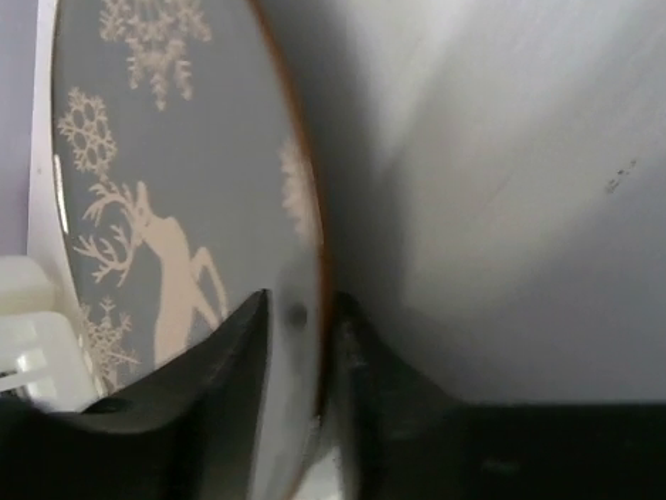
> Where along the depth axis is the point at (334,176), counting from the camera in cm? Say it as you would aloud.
Fifteen centimetres.
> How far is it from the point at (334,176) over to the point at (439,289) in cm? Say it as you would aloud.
Four centimetres.
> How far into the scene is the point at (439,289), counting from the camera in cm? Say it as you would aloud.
Twelve centimetres.
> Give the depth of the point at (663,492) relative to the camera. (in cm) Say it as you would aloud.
Three centimetres.
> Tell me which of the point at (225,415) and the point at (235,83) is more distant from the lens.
The point at (235,83).
